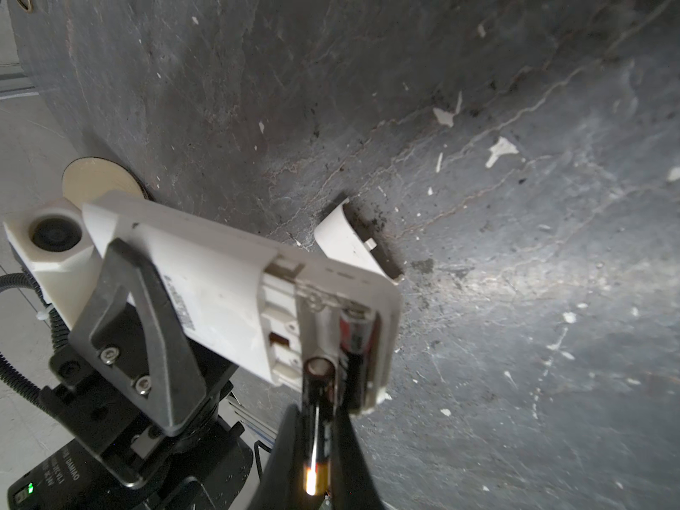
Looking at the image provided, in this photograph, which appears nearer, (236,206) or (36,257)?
(36,257)

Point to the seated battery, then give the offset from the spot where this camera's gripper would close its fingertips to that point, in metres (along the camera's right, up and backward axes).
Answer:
[355, 340], offset (0.012, 0.031, 0.021)

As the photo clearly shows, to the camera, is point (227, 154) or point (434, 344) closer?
point (434, 344)

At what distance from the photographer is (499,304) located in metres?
0.143

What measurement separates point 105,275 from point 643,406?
8.63 inches

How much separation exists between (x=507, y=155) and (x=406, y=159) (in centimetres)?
4.0

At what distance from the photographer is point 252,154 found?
0.195 metres

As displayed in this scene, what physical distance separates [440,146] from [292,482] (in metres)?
0.121

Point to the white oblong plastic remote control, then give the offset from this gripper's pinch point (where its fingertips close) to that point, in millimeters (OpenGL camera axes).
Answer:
(212, 283), offset (-30, 43, 11)

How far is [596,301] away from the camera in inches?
4.68

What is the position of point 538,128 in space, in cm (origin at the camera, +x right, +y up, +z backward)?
(6.7, 4.0, -10.3)

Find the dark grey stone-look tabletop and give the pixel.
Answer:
(548,309)

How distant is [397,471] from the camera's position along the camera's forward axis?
0.299 meters

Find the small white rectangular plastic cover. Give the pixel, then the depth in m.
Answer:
(346, 240), 0.164 m

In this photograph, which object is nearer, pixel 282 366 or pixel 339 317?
pixel 339 317

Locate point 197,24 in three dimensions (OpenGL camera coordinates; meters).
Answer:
(-0.087, 0.131, -0.167)

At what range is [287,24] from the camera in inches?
5.33

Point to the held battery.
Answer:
(317, 424)

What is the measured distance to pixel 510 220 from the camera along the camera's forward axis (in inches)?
4.81

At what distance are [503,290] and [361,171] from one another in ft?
0.285

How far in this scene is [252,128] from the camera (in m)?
0.183

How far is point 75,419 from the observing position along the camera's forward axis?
11.8 centimetres
